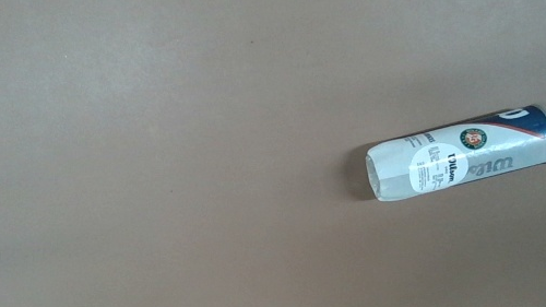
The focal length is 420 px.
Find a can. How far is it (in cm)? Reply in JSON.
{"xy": [503, 141], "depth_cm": 49.0}
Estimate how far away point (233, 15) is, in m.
0.518
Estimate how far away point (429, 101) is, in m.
0.547
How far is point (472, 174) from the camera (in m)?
0.502
